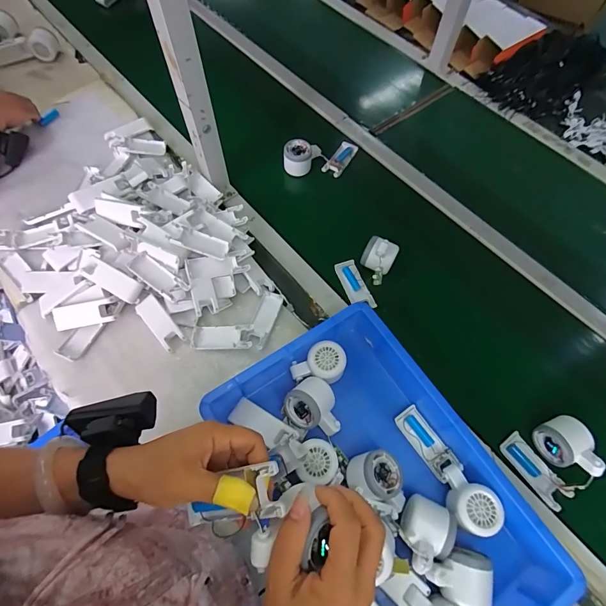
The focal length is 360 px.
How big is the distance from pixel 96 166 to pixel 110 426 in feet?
2.111

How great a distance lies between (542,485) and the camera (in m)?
0.515

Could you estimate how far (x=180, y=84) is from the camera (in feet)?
1.783

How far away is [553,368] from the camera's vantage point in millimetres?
716

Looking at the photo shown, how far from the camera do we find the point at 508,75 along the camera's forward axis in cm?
90.7

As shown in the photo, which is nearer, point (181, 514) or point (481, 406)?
point (181, 514)

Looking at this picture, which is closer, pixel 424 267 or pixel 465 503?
pixel 465 503

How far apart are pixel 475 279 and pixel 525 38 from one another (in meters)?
0.693

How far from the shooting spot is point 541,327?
2.430ft

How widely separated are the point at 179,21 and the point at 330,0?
36.42 inches

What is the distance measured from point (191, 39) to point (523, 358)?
2.731 feet

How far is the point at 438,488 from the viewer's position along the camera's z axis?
1.631 feet

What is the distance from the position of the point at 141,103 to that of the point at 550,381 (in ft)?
3.555

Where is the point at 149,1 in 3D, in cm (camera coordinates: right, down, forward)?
(-20.3, -40.0, 47.2)

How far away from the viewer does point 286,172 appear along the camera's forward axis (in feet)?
2.519

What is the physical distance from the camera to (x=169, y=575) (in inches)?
10.58

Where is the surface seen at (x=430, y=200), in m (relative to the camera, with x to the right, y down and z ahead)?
(0.274, -0.221, 0.764)

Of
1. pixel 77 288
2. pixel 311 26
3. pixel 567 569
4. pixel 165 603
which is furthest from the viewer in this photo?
pixel 311 26

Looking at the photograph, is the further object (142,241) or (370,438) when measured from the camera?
(142,241)

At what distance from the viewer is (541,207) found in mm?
754

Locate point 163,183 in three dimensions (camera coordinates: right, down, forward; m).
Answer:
(-0.265, -0.227, 0.678)

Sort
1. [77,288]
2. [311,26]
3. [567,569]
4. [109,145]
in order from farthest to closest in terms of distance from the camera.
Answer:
[311,26] → [109,145] → [77,288] → [567,569]

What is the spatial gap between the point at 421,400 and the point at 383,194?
0.455 metres
